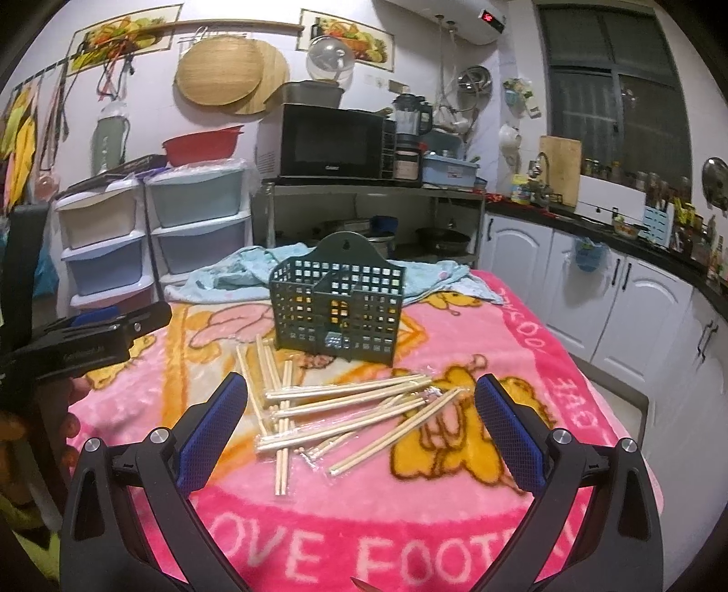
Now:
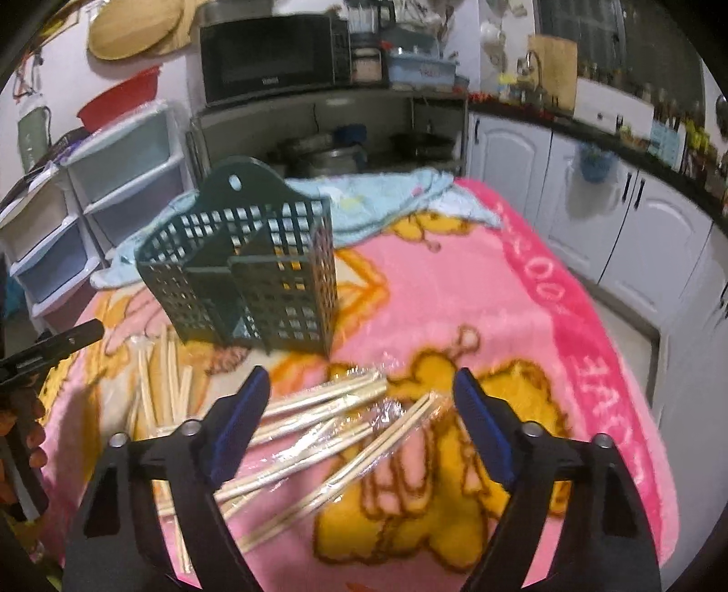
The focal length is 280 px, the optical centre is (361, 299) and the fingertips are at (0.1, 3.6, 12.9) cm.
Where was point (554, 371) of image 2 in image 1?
[536, 384]
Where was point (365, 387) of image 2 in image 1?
[420, 379]
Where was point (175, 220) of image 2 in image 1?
[291, 261]
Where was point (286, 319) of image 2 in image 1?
[373, 336]
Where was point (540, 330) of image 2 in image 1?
[526, 361]
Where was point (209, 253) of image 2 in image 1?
[321, 288]
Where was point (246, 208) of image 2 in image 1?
[349, 264]
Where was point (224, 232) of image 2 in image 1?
[329, 277]
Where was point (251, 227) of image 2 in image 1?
[350, 278]
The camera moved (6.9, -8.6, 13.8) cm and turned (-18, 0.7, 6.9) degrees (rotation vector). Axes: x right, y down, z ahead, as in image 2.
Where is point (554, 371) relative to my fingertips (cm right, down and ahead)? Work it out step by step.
In image 1: (536, 384)
Lens distortion: large, but it has little effect on this depth
Without the rotation = (536, 384) rotated by (18, -0.7, -6.9) degrees = (529, 273)
Parallax in y = 273 − 371 = -98 px
Pixels from centre = 273 − 299 = -26 px
Depth = (focal length × move down − pixels from centre × move ahead) / parallax = (280 × (-8.6) − (-26) × 13.8) / (-98) = (-2408 − (-358.8)) / (-98) = -2049.2 / (-98) = 20.9 cm
Right of the camera ≈ 18.0 cm
Down from the camera ≈ 6.8 cm
From the fingertips = (right, down, depth) − fingertips = (18.0, 6.8, 20.9) − (0.1, 3.6, 12.9) = (17.9, 3.2, 8.0) cm
Would closing now pinch that exact spot? no
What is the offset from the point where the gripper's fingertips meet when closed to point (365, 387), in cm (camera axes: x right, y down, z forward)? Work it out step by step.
In image 1: (420, 379)
Lens distortion: small
Without the rotation = (420, 379) rotated by (18, -0.7, -6.9) degrees = (418, 282)
Parallax in y = 282 − 387 = -105 px
Pixels from centre = 282 − 299 = -17 px
Depth = (focal length × move down − pixels from centre × move ahead) / parallax = (280 × (-8.6) − (-17) × 13.8) / (-105) = (-2408 − (-234.6)) / (-105) = -2173.4 / (-105) = 20.7 cm
Right of the camera ≈ 0.3 cm
Down from the camera ≈ 6.8 cm
From the fingertips = (right, down, depth) − fingertips = (0.3, 6.8, 20.7) − (0.1, 3.6, 12.9) = (0.2, 3.2, 7.8) cm
Would closing now pinch that exact spot? no
